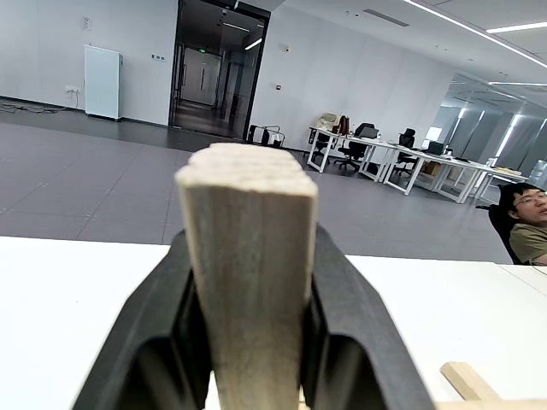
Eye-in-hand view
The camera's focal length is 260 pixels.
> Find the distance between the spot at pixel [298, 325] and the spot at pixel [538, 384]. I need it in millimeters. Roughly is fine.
About 485 mm
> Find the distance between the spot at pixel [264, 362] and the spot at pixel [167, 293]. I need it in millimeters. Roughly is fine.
About 31 mm
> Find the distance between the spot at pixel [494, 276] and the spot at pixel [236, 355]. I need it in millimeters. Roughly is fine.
About 780 mm
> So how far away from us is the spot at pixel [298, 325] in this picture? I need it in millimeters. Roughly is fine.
About 63 mm
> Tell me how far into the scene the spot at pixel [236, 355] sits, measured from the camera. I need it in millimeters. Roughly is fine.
About 66 mm
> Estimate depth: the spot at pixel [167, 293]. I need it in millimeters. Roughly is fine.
About 60 mm
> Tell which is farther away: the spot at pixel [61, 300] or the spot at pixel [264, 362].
The spot at pixel [61, 300]
